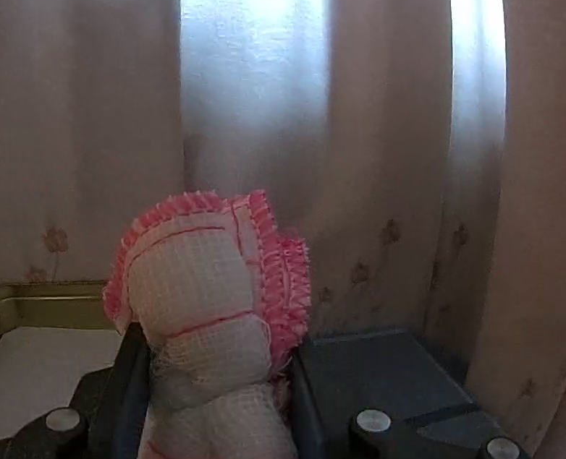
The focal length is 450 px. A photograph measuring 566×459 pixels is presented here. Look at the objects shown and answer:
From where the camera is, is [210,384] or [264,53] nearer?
[210,384]

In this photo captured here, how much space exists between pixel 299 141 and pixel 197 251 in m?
0.20

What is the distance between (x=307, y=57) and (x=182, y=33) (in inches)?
3.13

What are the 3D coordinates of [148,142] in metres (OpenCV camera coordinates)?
(-0.083, -0.054, 0.263)

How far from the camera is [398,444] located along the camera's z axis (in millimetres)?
72

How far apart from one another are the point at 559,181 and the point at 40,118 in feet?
1.02

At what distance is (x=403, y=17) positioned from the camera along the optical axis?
0.841 ft

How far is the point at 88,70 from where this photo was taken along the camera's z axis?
0.775ft

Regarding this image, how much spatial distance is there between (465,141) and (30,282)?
13.52 inches

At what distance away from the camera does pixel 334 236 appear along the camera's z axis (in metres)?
0.31

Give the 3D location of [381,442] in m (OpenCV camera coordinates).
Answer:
(0.019, 0.038, 0.073)

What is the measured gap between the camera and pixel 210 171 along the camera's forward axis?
0.28 meters

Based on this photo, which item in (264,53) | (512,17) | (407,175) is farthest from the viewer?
(407,175)

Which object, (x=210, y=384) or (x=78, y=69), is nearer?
(x=210, y=384)

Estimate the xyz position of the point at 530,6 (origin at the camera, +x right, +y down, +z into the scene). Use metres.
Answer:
(0.144, -0.121, 0.198)

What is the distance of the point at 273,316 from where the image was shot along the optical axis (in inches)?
4.15

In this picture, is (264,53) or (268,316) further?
(264,53)

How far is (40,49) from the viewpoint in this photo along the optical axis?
0.732 ft

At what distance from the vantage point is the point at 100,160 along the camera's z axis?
0.858 feet

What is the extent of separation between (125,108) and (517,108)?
0.771 feet

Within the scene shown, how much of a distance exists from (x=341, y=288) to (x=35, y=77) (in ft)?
0.85

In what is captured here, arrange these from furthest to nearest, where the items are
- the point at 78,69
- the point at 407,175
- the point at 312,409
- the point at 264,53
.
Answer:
the point at 407,175
the point at 264,53
the point at 78,69
the point at 312,409

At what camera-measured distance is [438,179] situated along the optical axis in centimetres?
31.1
